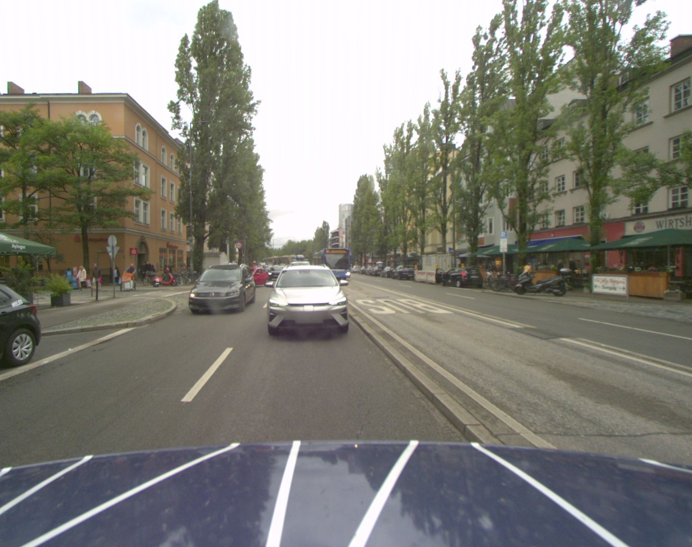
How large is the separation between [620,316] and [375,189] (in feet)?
225

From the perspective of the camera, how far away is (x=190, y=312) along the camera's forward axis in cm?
1195

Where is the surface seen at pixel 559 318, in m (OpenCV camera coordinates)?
(6.34, 1.36, 11.69)

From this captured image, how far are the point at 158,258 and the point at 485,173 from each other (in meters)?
32.8

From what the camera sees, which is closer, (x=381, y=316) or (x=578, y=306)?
(x=381, y=316)

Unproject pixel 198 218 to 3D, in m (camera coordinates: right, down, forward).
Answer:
(-14.79, -5.41, 32.52)

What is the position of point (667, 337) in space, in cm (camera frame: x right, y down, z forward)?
(726, 145, 921)

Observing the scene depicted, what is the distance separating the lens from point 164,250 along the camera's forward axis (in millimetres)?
38742

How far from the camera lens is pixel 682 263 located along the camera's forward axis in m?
23.6

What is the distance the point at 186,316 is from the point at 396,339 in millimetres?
7548

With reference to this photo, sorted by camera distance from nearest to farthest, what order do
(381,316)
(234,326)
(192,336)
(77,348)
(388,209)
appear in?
1. (77,348)
2. (192,336)
3. (234,326)
4. (381,316)
5. (388,209)

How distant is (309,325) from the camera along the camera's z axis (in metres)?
6.79

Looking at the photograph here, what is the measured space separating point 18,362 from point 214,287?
630 cm

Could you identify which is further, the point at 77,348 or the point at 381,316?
the point at 381,316

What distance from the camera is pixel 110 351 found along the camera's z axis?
6.51 meters

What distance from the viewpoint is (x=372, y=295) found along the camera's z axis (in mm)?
17095

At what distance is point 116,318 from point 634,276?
861 inches

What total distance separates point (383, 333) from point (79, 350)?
6.51 m

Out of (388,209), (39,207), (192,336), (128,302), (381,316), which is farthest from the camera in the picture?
(388,209)

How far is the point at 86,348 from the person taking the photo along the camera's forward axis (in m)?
6.74

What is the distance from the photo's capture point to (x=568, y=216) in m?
32.1

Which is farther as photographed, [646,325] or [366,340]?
[646,325]

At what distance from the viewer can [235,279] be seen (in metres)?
12.7
